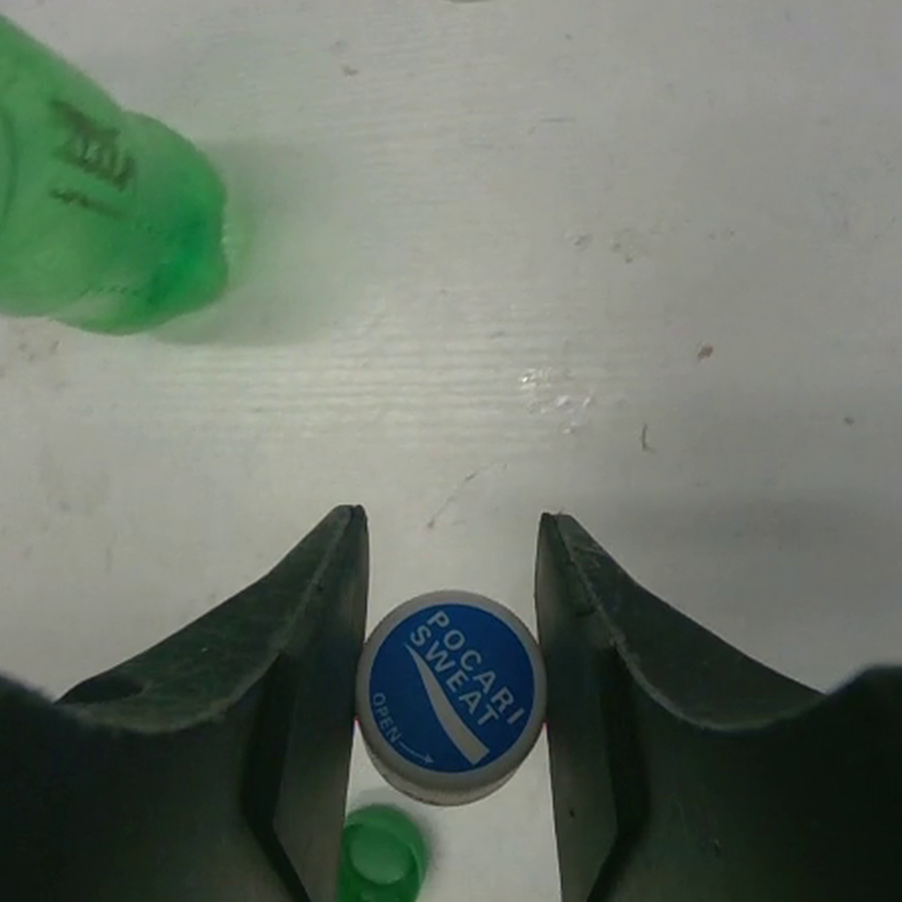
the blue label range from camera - 11.8 cm
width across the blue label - 2.3 cm
